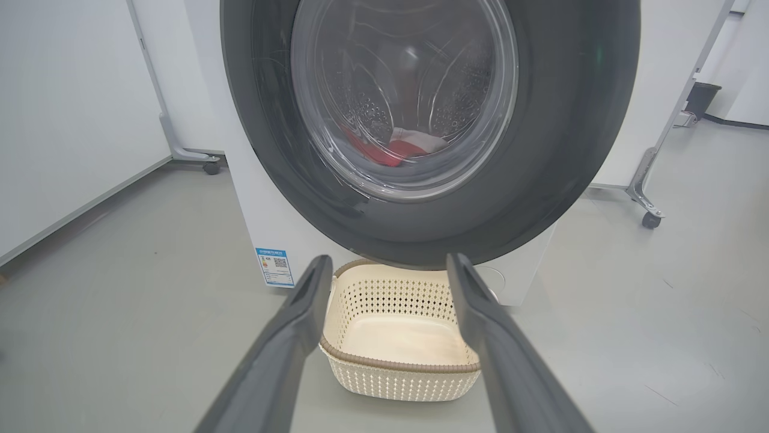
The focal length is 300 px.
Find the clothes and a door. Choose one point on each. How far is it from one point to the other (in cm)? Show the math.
Clothes: at (403, 147), depth ≈ 54.1 cm
Door: at (571, 150), depth ≈ 28.2 cm
Difference across the image ≈ 16.5 cm
Depth difference = 54.1 - 28.2 = 25.9 cm
Total distance = √(difference across the image² + depth difference²) = √(16.5² + 25.9²) = 30.7 cm
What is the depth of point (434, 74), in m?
0.465
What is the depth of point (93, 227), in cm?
87.2
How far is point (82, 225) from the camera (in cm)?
87.9
